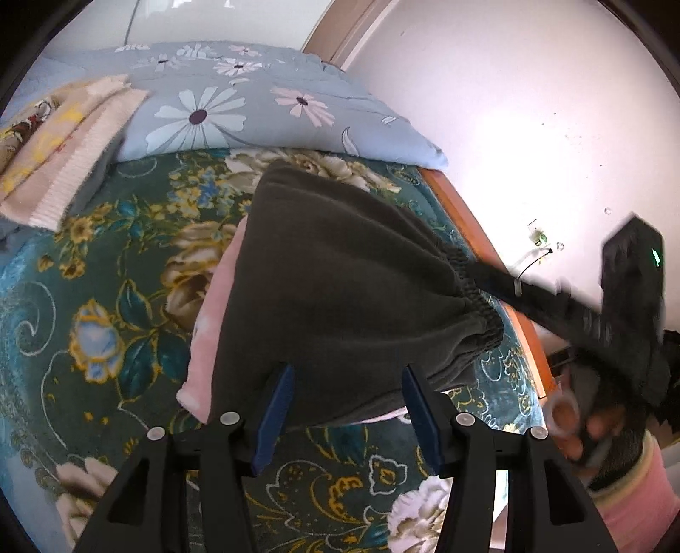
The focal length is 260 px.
Guess how far the surface at (454,123) is from the lens.
[A] 138.3 centimetres
[B] 97.8 centimetres

[A] 138.3 centimetres

Guess how far the surface at (366,157) is from the lens.
[A] 92.6 centimetres
[B] 49.2 centimetres
[C] 327.7 centimetres
[D] 174.2 centimetres

[B] 49.2 centimetres

Guess how far the surface at (259,251) is from the lens.
[A] 13.6 centimetres
[B] 30.0 centimetres
[C] 20.2 centimetres

[A] 13.6 centimetres

Guess how far the surface at (514,212) is from the lens.
[A] 134.4 centimetres
[B] 32.5 centimetres
[C] 16.0 centimetres
[D] 66.1 centimetres

[A] 134.4 centimetres

Guess how far the surface at (267,443) is from the lens.
[A] 3.3 centimetres
[B] 7.1 centimetres
[C] 33.6 centimetres
[D] 15.4 centimetres

[B] 7.1 centimetres

Guess how far the surface at (225,180) is from the lens.
[A] 41.5 centimetres
[B] 20.4 centimetres
[C] 29.1 centimetres

[C] 29.1 centimetres

Depth of the surface at (403,440) from the viewer?
[A] 7.1 centimetres
[B] 13.3 centimetres
[C] 3.8 centimetres
[D] 24.9 centimetres

[D] 24.9 centimetres

